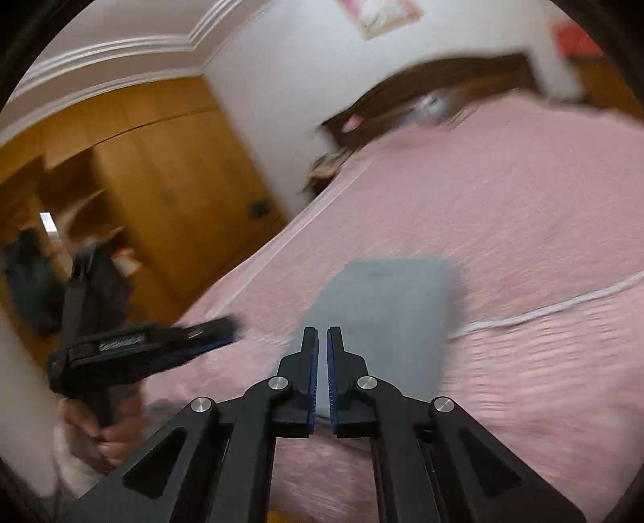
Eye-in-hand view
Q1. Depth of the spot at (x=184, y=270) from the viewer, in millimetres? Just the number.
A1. 1949

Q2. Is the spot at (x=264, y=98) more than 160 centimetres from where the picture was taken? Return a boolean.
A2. True

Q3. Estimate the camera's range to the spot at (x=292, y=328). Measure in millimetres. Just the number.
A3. 375

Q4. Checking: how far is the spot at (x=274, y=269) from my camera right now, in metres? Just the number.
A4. 0.653

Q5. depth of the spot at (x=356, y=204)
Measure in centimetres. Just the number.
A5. 78.6

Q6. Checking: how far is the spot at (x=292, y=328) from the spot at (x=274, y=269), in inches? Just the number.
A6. 11.9

